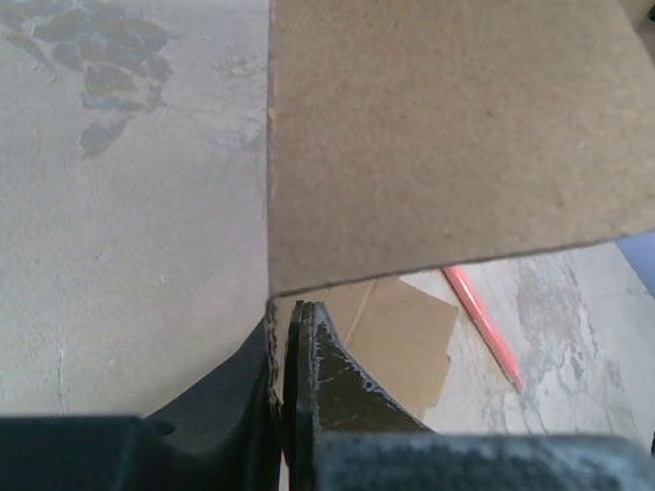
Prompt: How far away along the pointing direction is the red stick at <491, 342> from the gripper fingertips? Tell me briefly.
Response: About 11.8 centimetres.

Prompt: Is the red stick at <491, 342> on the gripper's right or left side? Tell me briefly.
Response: Right!

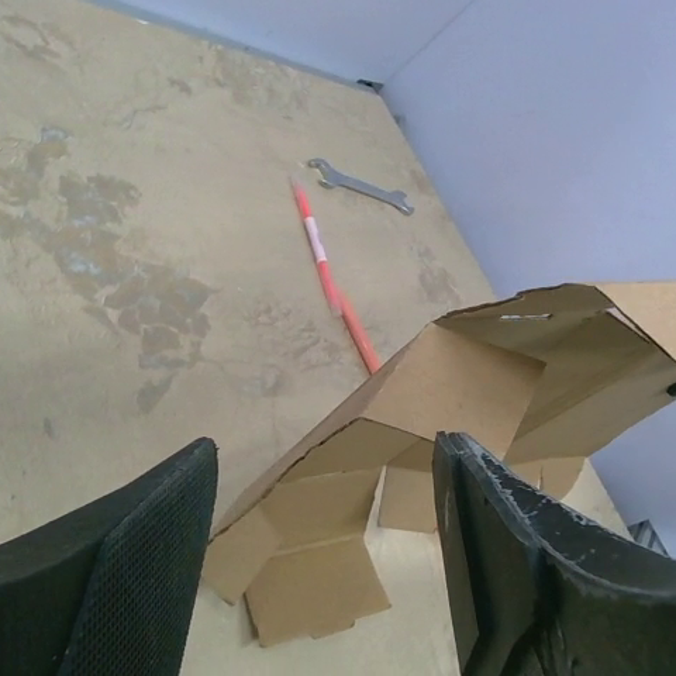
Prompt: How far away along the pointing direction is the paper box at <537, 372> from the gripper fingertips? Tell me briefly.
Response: About 7.6 centimetres.

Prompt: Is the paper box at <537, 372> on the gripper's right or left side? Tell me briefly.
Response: Right!

